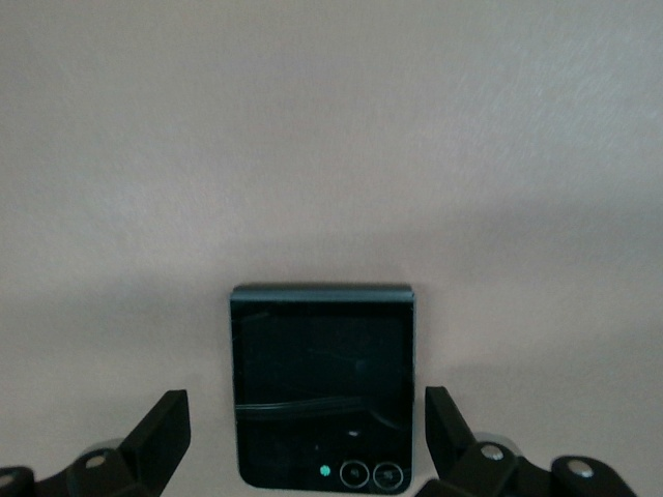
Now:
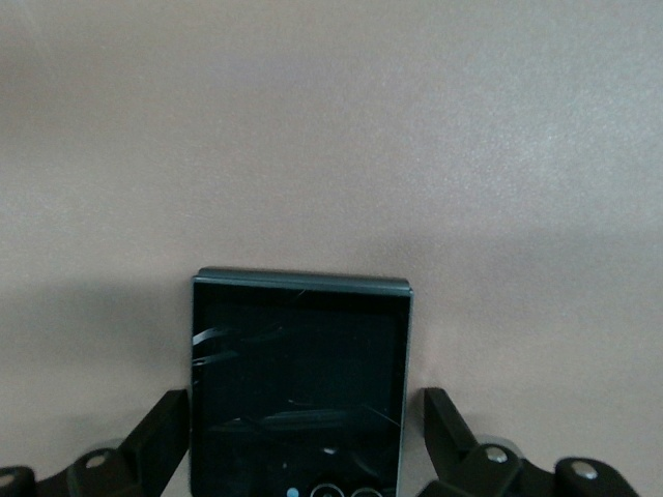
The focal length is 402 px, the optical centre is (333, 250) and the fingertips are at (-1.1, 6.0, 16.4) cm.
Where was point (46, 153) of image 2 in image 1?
[89, 182]
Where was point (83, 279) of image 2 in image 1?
[122, 282]
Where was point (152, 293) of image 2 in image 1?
[189, 294]
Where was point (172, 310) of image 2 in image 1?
[208, 308]
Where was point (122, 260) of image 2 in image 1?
[161, 267]
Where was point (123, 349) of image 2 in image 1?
[163, 338]
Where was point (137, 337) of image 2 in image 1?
[175, 328]
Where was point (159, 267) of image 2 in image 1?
[194, 273]
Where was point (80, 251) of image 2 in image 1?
[121, 260]
